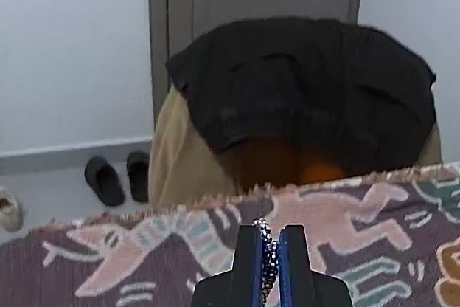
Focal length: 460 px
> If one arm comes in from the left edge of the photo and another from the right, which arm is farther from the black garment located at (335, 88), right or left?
left
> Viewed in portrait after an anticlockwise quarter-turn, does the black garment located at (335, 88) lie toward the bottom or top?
top
